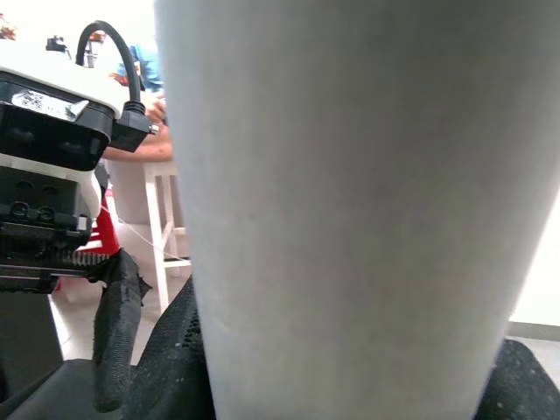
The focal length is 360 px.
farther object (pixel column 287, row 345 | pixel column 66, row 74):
Pixel column 66, row 74.
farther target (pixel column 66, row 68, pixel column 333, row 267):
Pixel column 66, row 68.
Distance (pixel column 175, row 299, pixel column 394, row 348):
4.7 cm.
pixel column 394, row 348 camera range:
5.4 cm.
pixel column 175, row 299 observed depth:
7.8 cm.
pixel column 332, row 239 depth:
4.6 cm.
